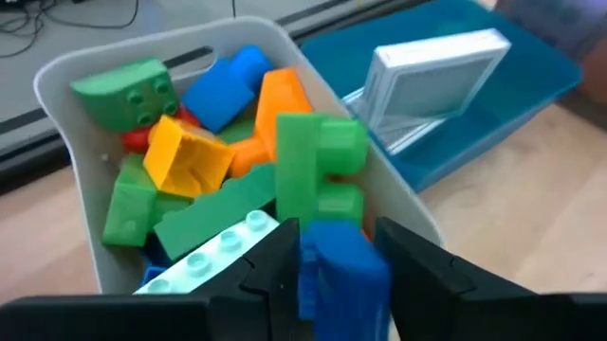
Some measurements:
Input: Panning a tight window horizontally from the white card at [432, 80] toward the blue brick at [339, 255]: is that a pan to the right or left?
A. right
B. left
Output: B
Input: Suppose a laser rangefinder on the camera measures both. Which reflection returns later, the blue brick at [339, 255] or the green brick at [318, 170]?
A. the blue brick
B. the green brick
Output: B
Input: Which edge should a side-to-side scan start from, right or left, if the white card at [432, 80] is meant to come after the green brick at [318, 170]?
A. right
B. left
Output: B
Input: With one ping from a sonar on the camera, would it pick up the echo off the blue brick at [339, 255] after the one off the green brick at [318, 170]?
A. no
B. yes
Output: A
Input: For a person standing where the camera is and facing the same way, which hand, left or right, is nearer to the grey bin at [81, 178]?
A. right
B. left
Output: B
